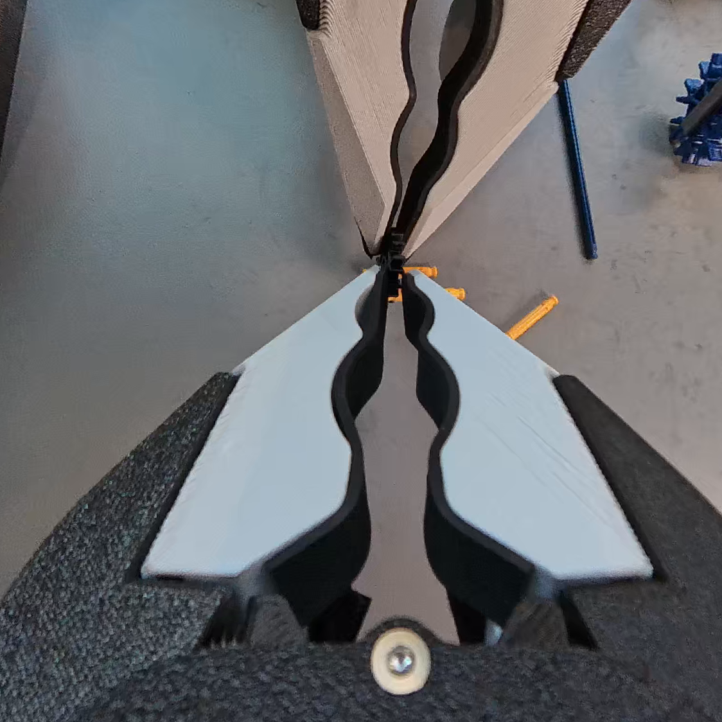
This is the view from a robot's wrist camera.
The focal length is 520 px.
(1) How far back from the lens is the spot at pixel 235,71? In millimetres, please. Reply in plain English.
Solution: The spot at pixel 235,71 is at a depth of 184 millimetres.
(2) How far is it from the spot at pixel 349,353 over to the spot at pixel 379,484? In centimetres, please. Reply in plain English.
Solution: The 3D distance between the spot at pixel 349,353 and the spot at pixel 379,484 comes to 8.2 centimetres.
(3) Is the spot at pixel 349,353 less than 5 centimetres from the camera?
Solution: no
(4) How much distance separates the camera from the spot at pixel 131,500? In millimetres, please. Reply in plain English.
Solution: The spot at pixel 131,500 lies at roughly 77 millimetres from the camera.
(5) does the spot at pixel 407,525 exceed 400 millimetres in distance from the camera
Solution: no
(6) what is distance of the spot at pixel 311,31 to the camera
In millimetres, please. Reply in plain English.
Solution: The camera sees the spot at pixel 311,31 at a depth of 111 millimetres.
